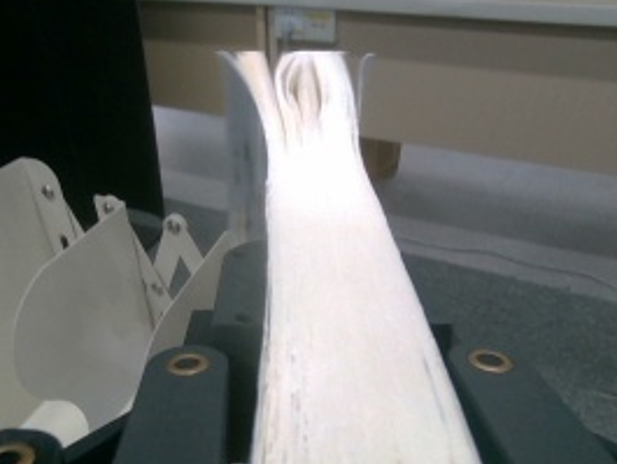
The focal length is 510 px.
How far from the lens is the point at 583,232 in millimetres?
1739

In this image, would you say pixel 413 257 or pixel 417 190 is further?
pixel 417 190

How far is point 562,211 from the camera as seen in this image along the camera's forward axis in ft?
6.038

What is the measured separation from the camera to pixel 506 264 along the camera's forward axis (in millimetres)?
1587

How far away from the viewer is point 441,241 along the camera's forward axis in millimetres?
1683

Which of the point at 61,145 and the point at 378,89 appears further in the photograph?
the point at 378,89

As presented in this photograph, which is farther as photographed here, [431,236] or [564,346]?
[431,236]

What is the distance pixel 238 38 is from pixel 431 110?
0.591 m

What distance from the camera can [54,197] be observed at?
0.306m

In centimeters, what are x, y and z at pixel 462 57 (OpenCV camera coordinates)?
(38.0, -43.6, 131.5)

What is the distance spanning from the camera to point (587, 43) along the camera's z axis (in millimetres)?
1210

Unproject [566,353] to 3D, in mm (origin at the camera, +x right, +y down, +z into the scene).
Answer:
(632, 299, 1289)

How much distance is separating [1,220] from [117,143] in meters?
1.111

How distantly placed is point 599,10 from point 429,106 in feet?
1.369

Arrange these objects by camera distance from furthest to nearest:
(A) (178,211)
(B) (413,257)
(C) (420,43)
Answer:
(A) (178,211)
(B) (413,257)
(C) (420,43)

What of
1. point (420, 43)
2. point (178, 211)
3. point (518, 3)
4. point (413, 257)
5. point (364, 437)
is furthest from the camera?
point (178, 211)

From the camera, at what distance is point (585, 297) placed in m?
1.460

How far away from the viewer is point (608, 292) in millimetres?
1479

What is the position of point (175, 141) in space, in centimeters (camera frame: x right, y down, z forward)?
(-61.0, -41.5, 229.0)

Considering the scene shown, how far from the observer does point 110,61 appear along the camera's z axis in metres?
1.196

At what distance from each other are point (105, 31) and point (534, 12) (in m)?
0.981

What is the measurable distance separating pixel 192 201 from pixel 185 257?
1601mm

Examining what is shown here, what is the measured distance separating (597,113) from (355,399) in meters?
1.435
